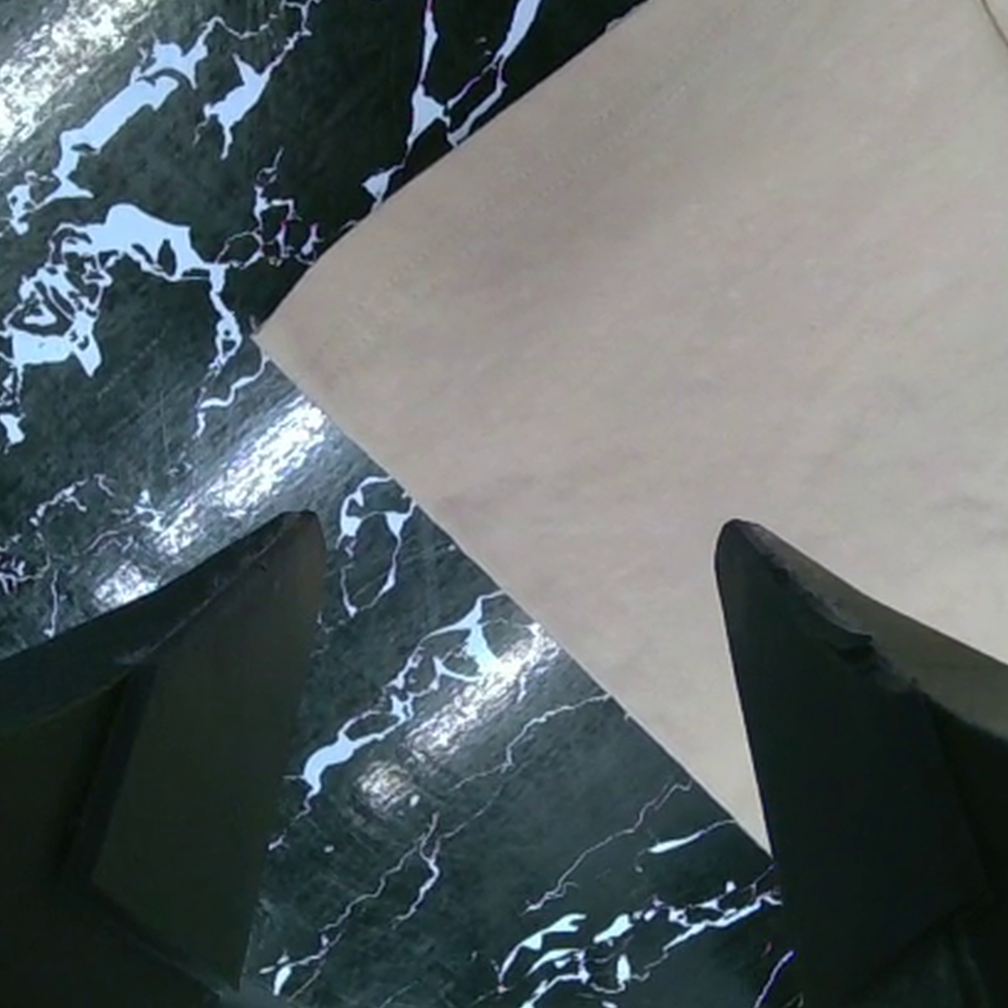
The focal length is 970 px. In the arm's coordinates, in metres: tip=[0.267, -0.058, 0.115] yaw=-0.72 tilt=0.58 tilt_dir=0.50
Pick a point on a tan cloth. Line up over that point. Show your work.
Tan cloth: at (769, 270)
Where the gripper would land: (432, 375)
Gap right in the image ≈ 0.090 m
Gap up in the image ≈ 0.025 m
Image right, in the arm's axes = (cos(yaw), sin(yaw)) = (cos(-0.72), sin(-0.72)) = (0.752, -0.659)
Image up, in the arm's axes = (-sin(yaw), cos(yaw)) = (0.659, 0.752)
Move = gap right × image right + gap up × image up = 0.090 × (0.752, -0.659) + 0.025 × (0.659, 0.752) = (0.084, -0.041) m
Target = tip + move = (0.267, -0.058) + (0.084, -0.041) = (0.351, -0.099) m
Length of the move = √(0.084² + (-0.041)²) = 0.093 m
Already lined up (within 0.02 m)? 0.093 ≥ 0.02, so no
